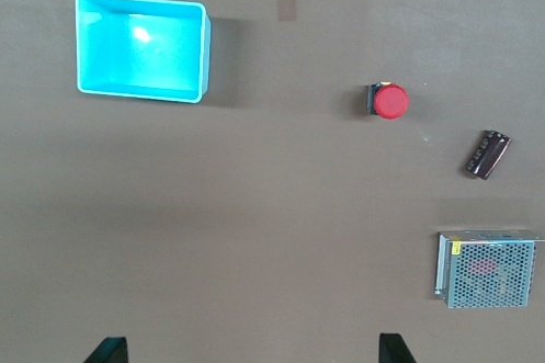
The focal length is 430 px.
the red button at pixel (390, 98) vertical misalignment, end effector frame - Up: 13 cm
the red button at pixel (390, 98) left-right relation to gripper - Right
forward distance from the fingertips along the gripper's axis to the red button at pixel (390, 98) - 32 cm
